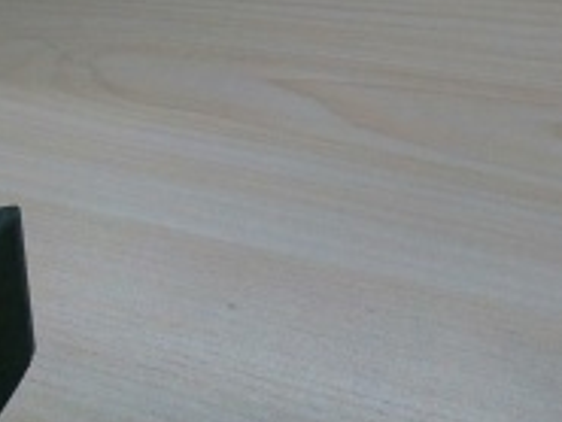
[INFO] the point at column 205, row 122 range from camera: 26.9 centimeters
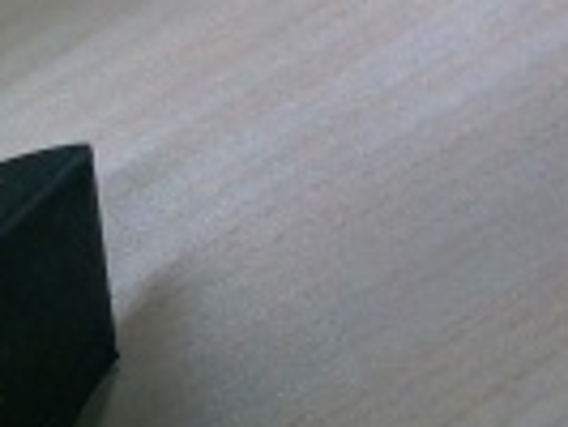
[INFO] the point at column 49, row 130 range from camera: 14.8 centimeters
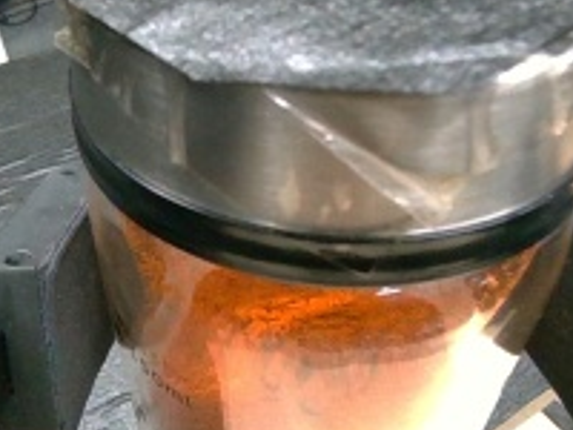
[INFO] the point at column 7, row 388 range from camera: 7.4 centimeters
